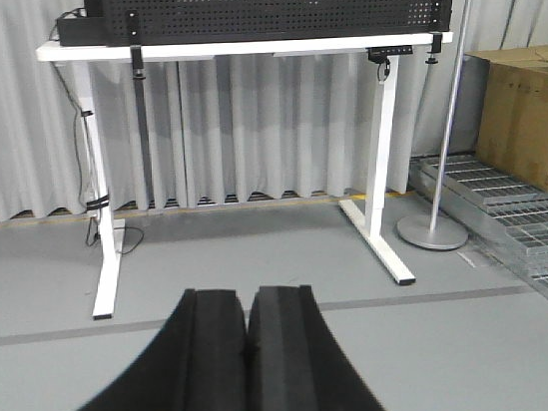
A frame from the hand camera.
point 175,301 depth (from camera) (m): 1.61
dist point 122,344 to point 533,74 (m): 1.78
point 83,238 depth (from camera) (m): 2.03
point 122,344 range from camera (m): 1.45
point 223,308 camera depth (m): 0.11
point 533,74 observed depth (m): 1.96
